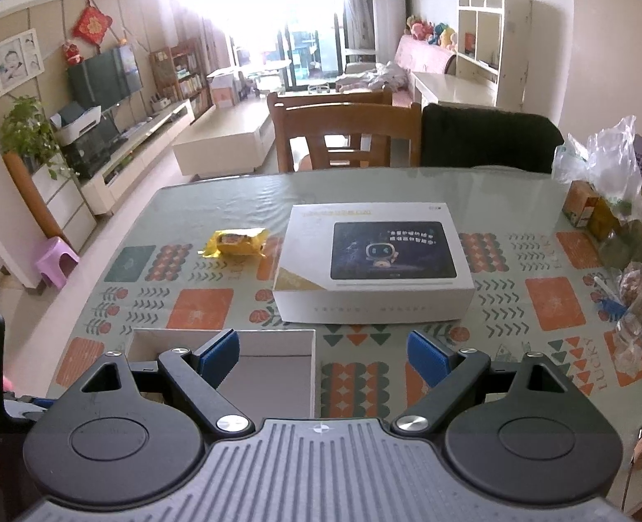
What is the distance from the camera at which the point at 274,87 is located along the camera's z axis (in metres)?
2.86

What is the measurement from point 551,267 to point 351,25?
3.87 m

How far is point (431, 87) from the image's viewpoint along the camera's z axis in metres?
1.35

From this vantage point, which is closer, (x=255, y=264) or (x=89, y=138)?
(x=255, y=264)

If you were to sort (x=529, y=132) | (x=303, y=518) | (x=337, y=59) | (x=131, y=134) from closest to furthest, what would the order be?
1. (x=303, y=518)
2. (x=529, y=132)
3. (x=131, y=134)
4. (x=337, y=59)

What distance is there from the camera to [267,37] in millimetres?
3274

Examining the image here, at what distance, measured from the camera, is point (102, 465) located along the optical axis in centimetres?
3.6

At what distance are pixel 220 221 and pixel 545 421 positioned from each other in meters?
0.63

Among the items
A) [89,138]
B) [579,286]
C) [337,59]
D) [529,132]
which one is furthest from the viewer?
[337,59]

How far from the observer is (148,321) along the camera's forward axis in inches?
17.48

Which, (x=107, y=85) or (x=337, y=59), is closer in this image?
(x=107, y=85)

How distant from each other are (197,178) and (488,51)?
86.20 inches

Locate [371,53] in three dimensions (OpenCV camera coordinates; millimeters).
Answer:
(588, -2448, 3035)

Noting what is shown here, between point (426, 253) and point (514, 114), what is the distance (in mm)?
645

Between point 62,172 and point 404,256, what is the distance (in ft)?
8.03

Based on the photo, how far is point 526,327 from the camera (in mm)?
366

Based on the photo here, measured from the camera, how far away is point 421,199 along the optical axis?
59.5 centimetres

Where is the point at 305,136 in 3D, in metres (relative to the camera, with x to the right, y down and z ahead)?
(-0.042, -0.348, 0.820)

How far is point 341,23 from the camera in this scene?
3136 millimetres

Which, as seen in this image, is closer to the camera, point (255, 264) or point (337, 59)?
point (255, 264)

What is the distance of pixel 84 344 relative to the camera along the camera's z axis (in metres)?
0.42

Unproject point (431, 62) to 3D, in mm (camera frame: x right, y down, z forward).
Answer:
(786, -1423, 1791)

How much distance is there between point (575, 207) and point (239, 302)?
0.68 meters
